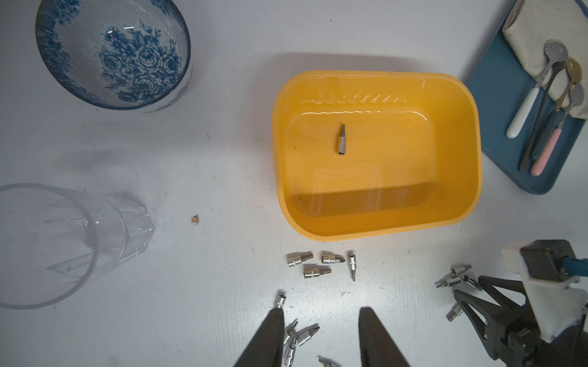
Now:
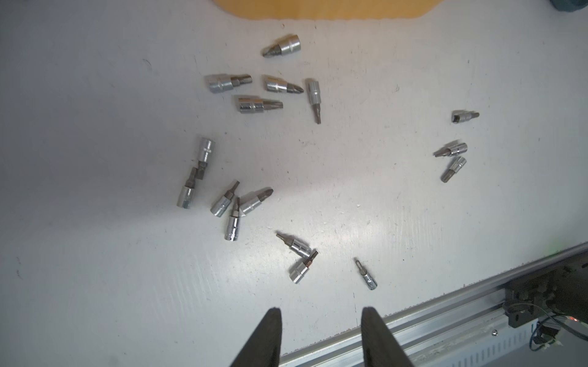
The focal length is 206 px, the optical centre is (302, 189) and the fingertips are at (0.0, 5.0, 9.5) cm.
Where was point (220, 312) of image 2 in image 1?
out of view
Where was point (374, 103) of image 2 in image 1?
[392, 263]
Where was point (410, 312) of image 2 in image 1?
out of view
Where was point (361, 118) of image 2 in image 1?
[383, 273]
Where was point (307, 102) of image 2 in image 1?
[347, 266]
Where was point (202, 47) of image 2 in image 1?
[285, 237]
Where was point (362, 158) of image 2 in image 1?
[383, 302]
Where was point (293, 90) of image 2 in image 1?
[338, 261]
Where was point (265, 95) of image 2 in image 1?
[320, 263]
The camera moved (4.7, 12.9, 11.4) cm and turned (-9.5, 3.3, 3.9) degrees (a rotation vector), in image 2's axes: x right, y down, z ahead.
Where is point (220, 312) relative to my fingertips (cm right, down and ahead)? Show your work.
Same point in image 1: out of view, so can't triangulate
Estimated depth ≈ 20.7 cm
Right of the camera ≈ -8.2 cm
Down from the camera ≈ 11.6 cm
Offset = (right, down, depth) − fingertips = (-8.2, 11.6, 20.7) − (0.0, 5.0, 9.5) = (-8.2, 6.6, 11.2) cm
Between the fingers? no
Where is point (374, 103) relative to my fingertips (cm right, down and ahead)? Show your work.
Same point in image 1: (392, 263)
Lens distortion: small, but non-square pixels can throw off triangulation
Estimated depth ≈ 22.1 cm
Right of the camera ≈ 7.7 cm
Down from the camera ≈ -8.7 cm
Offset = (right, down, depth) − fingertips = (7.7, -8.7, 22.1) − (0.0, 5.0, 9.5) = (7.7, -13.7, 12.6) cm
Between the fingers? no
